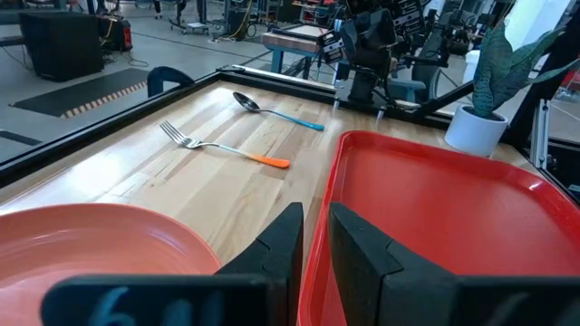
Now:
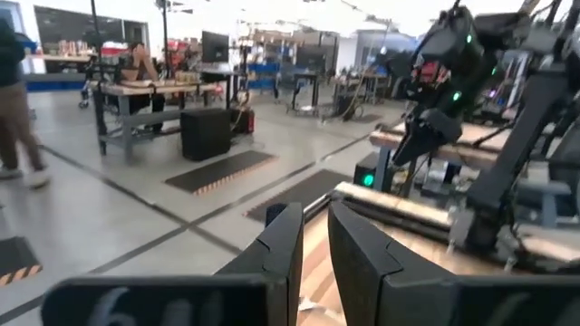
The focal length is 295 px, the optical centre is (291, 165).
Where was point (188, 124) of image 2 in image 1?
[34, 31]
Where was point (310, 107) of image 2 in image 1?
[198, 24]
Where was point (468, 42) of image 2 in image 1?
out of view
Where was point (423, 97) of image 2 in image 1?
moved
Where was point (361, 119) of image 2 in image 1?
[254, 39]
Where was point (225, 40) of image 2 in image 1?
out of view
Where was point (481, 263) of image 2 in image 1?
[359, 114]
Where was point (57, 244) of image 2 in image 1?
out of view
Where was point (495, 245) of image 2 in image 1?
[371, 99]
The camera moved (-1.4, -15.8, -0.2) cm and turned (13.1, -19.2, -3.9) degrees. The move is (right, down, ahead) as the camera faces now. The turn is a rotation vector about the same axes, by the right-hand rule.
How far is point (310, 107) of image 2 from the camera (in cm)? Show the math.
Match in image 1: (198, 24)
Lens distortion: small
Corrected for the turn = (198, 24) rotated by (-13.1, 19.2, 3.9) degrees = (310, 102)
Shift in y = 102 - 107 = -5 px, too small to triangulate
Depth by eye ~ 632.7 cm
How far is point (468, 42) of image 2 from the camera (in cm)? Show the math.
Match in image 1: out of view, so can't triangulate
Depth by eye ~ 38.3 cm
